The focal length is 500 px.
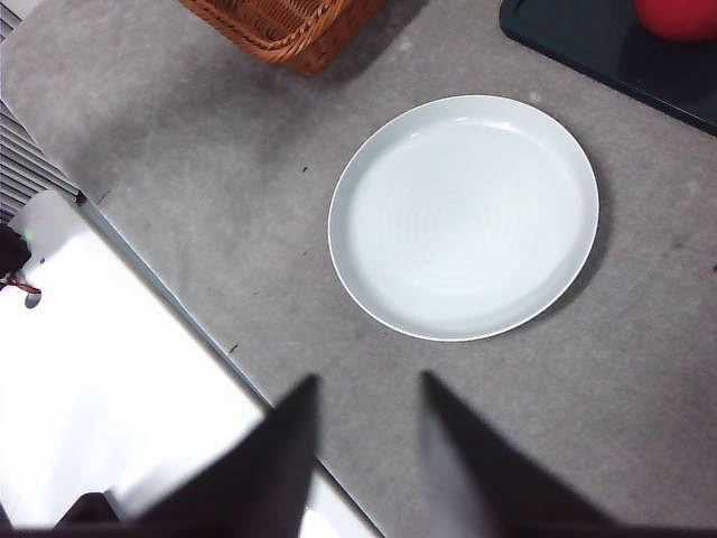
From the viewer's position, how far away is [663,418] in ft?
0.941

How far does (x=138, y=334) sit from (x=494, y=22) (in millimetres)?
389

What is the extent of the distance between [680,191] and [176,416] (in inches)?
15.20

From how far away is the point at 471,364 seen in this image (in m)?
0.330

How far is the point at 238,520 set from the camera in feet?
0.223

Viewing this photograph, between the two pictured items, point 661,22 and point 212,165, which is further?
point 212,165

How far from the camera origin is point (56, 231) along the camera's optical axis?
0.494 m

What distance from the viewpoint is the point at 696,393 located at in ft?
0.937

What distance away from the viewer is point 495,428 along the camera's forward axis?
31.3 centimetres

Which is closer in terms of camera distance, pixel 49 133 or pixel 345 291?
pixel 345 291

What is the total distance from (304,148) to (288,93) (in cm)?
6.4

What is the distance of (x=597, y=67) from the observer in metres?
0.363

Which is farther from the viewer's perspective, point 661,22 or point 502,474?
point 661,22

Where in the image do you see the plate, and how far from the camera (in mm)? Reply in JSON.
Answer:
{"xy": [465, 216], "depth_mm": 362}

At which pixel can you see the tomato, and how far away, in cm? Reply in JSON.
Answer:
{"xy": [678, 17], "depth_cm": 31.8}

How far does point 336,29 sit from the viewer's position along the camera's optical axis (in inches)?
16.77

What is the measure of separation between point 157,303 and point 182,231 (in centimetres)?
6.6

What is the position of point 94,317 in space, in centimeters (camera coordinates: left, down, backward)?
(23.8, 4.4, -44.3)

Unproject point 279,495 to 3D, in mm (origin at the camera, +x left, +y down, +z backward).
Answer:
(15, 39, -86)
